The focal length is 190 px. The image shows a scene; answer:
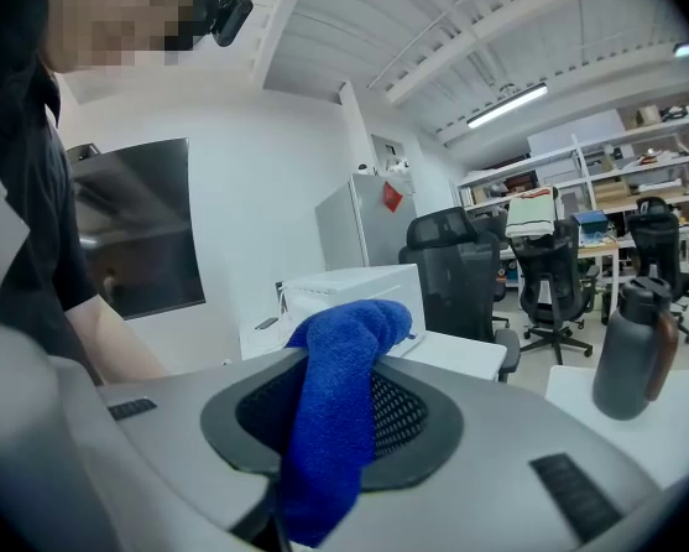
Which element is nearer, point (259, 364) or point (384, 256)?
point (259, 364)

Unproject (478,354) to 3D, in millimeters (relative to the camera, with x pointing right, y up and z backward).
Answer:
(356, -216, -429)

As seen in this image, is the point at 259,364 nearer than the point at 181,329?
Yes

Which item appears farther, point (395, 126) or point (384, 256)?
point (395, 126)

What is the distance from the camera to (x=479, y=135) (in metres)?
2.227

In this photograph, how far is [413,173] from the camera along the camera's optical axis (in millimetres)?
1720

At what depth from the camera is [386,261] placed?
3.428ft

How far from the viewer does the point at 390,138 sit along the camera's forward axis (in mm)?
1558

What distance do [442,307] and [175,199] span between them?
1.273 meters

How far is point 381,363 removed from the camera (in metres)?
0.090

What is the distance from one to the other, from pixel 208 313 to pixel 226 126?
1370 mm

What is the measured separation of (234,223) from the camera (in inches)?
43.57

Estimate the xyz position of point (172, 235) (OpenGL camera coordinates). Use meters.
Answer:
(-0.652, 0.139, -0.544)

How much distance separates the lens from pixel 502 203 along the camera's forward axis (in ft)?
7.360

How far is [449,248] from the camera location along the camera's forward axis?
2.739 ft

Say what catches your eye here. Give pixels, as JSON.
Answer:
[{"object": "cloth", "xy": [335, 428]}]

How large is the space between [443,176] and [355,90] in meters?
1.855

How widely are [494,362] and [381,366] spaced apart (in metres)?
0.492
